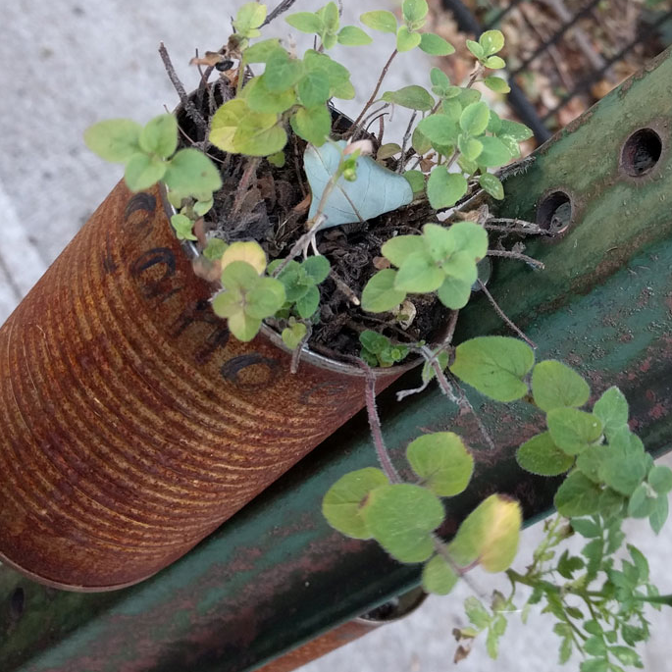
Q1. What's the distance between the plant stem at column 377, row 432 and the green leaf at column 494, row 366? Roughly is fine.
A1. 3 centimetres

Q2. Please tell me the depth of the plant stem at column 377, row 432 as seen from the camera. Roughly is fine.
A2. 26 centimetres

